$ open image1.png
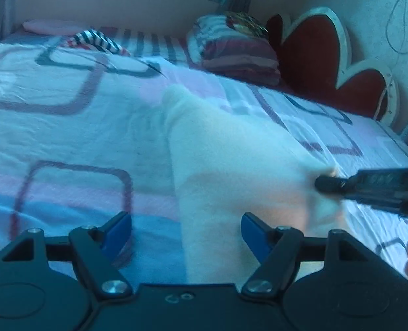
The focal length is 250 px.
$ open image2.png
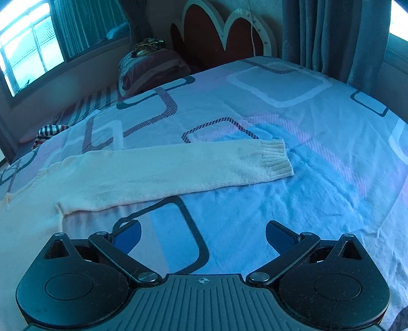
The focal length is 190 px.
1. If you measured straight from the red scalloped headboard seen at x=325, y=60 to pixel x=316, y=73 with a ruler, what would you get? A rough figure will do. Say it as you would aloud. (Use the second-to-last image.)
One hundred one millimetres
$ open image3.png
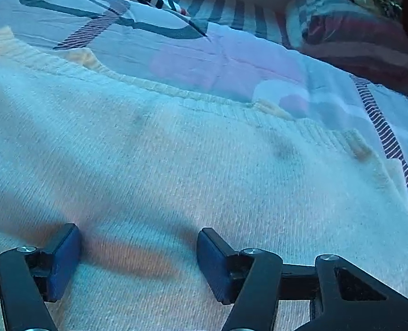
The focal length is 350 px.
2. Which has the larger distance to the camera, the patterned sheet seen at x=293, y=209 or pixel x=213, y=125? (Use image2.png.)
Pixel x=213, y=125
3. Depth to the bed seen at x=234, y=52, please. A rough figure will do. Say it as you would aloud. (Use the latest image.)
Three hundred seventy-nine millimetres
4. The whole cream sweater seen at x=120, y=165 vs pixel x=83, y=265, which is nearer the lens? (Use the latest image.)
Pixel x=83, y=265
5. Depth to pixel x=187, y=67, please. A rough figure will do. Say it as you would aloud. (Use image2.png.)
One thousand two hundred sixty-eight millimetres
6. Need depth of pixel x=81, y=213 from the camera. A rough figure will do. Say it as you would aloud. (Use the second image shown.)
Two hundred fifty-nine millimetres
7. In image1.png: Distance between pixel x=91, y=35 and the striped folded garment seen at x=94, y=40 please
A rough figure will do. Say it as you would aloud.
Forty-seven millimetres
